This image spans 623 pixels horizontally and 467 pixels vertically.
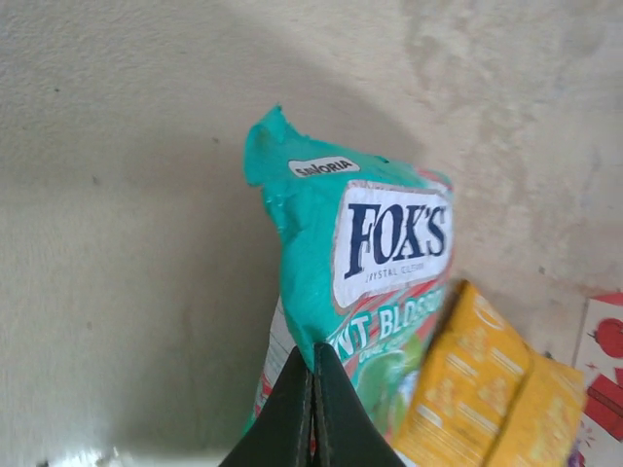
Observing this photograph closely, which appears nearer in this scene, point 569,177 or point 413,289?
point 413,289

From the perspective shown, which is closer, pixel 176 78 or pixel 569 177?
pixel 176 78

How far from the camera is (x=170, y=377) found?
136 millimetres

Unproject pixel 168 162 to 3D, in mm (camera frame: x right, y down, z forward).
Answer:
(-45, -22, 123)

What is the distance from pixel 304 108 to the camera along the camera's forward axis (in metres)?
0.150

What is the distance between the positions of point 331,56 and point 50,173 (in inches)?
4.30

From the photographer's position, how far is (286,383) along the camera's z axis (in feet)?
0.230

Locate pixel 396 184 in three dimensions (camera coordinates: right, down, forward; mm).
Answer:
(28, -14, 118)

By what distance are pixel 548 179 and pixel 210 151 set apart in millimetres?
269

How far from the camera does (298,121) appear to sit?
149mm

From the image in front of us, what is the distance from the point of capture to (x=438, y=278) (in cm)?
15.4

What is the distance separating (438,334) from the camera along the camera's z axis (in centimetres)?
22.5

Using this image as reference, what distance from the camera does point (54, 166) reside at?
0.344 feet

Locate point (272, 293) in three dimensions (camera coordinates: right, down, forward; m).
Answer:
(-0.014, 0.025, 0.155)

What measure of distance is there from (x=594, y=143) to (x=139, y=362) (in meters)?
0.387

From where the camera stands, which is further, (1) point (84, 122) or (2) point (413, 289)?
(2) point (413, 289)

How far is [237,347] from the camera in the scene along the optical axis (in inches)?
5.89

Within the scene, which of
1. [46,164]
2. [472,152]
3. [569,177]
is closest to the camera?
[46,164]

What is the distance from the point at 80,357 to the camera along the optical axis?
0.384ft

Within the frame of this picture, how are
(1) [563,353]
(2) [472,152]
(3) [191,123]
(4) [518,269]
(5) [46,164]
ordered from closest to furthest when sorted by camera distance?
(5) [46,164] → (3) [191,123] → (2) [472,152] → (4) [518,269] → (1) [563,353]

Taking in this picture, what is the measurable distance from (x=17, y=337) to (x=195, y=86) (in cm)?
9.2

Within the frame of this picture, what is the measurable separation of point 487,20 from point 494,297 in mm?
177

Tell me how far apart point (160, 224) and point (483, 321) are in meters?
0.188
